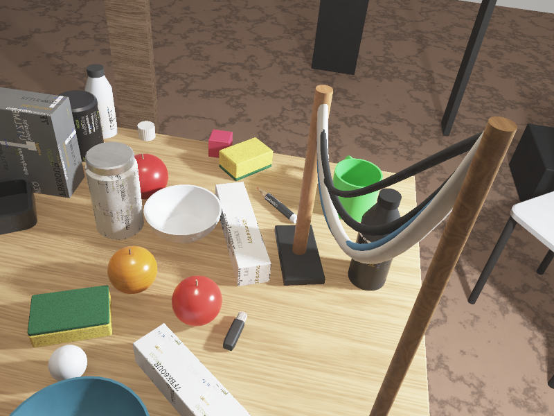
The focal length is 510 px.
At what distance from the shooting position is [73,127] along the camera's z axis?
833mm

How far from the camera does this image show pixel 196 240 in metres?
0.780

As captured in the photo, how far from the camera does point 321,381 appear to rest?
0.641 m

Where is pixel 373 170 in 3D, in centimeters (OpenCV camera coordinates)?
(16.6, -6.5, 88.1)

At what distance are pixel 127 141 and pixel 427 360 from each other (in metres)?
1.259

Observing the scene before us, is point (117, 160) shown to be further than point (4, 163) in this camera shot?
No

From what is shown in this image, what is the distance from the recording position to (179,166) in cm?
95.4

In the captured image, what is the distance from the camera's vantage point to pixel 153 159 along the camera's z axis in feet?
2.778

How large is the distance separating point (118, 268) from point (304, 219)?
26.3 centimetres

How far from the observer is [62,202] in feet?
2.796

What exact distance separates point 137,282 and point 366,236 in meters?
0.316

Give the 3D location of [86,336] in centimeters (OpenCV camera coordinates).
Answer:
(-24.2, 16.4, 65.3)

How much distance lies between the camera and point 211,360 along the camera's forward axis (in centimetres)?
65.1

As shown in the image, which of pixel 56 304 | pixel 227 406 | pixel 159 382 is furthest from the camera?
pixel 56 304

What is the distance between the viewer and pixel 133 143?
99.7 cm

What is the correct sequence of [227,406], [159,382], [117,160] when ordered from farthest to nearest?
1. [117,160]
2. [159,382]
3. [227,406]

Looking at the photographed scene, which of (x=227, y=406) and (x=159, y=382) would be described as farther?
(x=159, y=382)

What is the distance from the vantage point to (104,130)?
98.9 cm

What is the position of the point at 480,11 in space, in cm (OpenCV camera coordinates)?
(99.2, -95.8, 250.3)

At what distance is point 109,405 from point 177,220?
32.6 centimetres

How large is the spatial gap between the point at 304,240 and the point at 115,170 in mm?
289

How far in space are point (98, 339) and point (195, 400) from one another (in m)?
0.175

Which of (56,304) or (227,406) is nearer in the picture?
(227,406)
